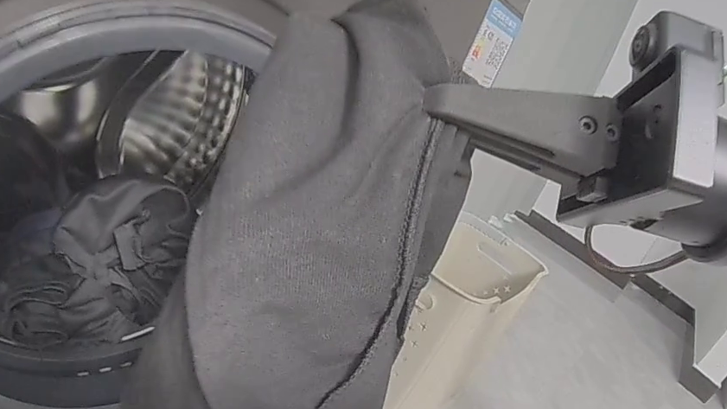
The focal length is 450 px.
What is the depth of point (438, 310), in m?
0.717
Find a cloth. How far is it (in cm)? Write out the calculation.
Pixel: (260, 377)
Edge pixels: (200, 217), (414, 299)
Size in the image = sqrt((414 - 200)^2 + (299 - 217)^2) = 229 px
Physical size ≈ 8.1 cm
Distance from the camera = focal length * physical size / size in the image = 450 * 8.1 / 229 = 15.9 cm
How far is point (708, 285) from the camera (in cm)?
204.7
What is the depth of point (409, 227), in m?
0.161
